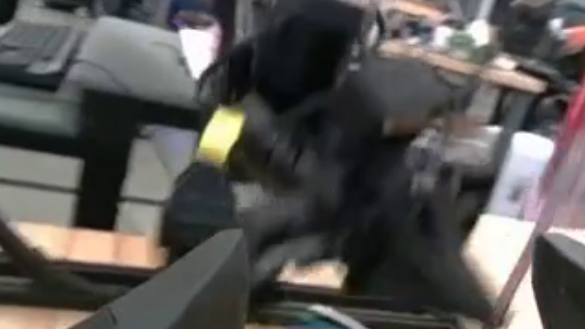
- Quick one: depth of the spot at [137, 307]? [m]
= 0.076
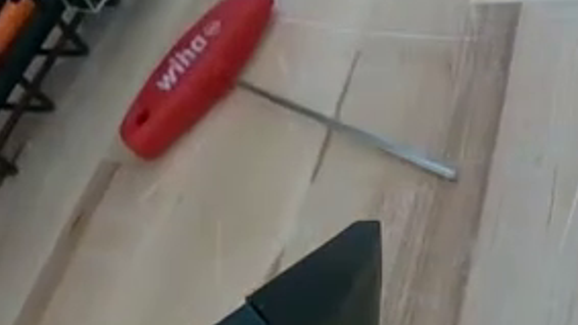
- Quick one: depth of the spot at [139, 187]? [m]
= 0.248
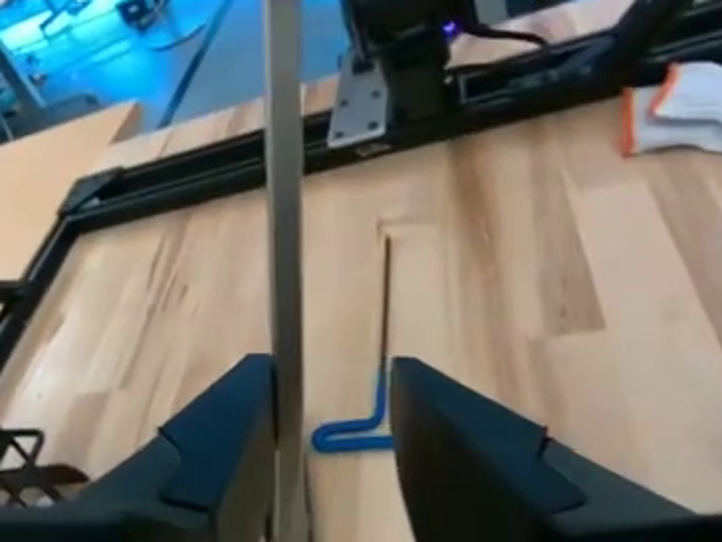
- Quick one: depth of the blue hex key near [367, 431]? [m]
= 0.353
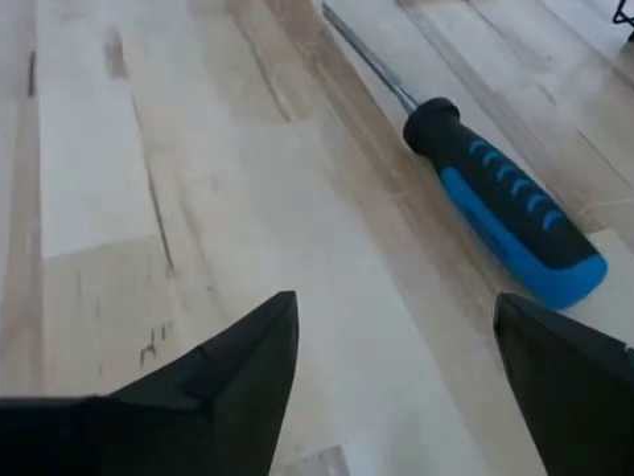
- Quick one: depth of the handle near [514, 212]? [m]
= 0.174
